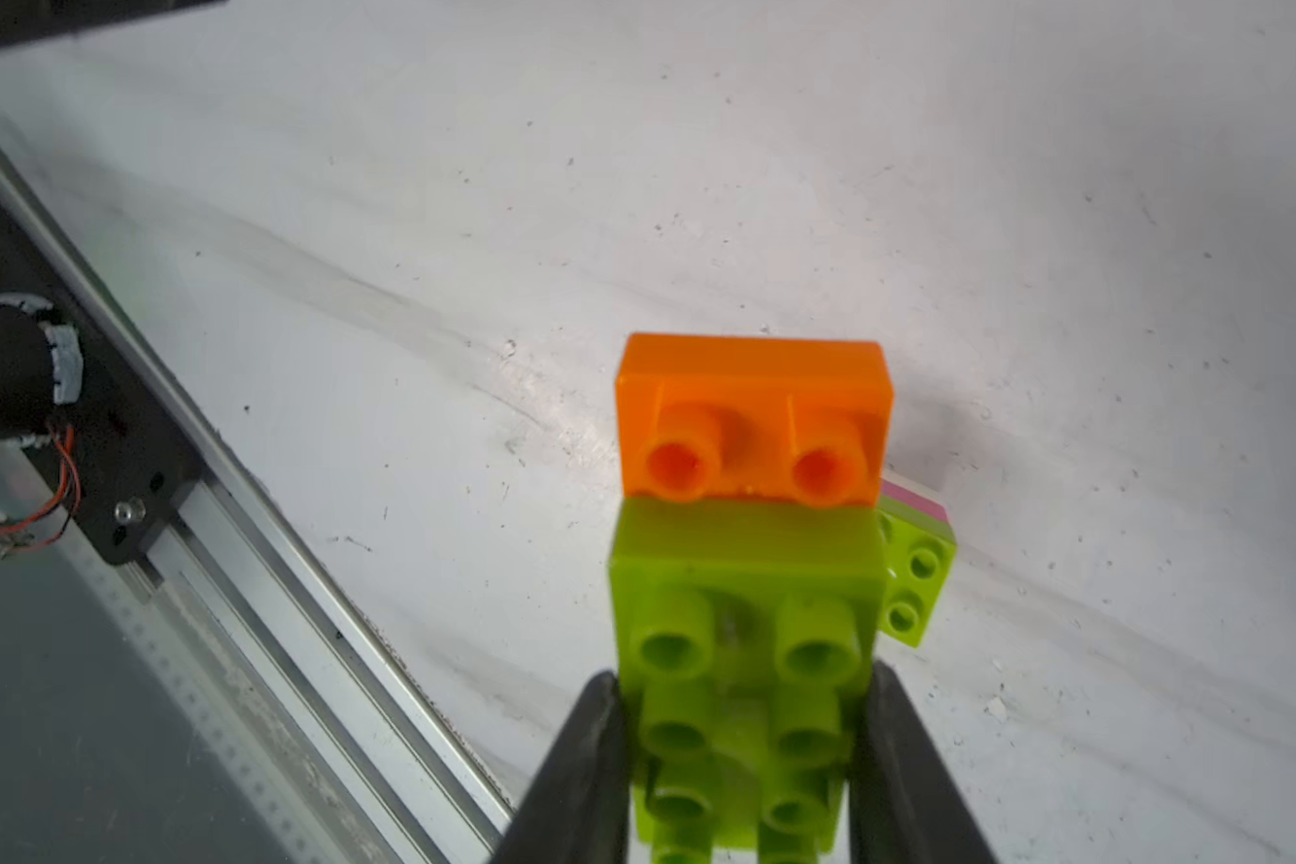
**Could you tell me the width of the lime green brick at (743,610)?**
approx. 3.1 cm

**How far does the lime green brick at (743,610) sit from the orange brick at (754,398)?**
approx. 2.4 cm

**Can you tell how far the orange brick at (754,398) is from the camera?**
approx. 7.9 cm

